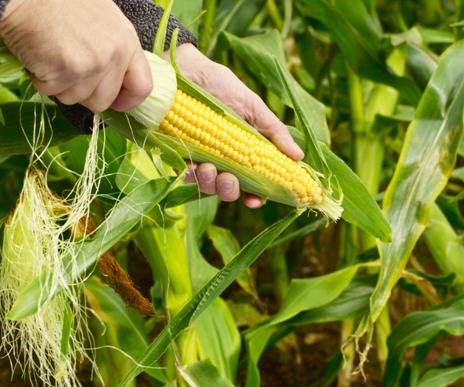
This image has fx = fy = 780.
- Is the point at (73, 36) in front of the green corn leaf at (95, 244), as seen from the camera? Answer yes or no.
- Yes.
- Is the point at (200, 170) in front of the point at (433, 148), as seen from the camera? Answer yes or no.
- Yes.
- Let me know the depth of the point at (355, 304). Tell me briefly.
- 97.8 cm from the camera.
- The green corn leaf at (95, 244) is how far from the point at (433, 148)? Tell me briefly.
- About 43.1 cm, straight-line.
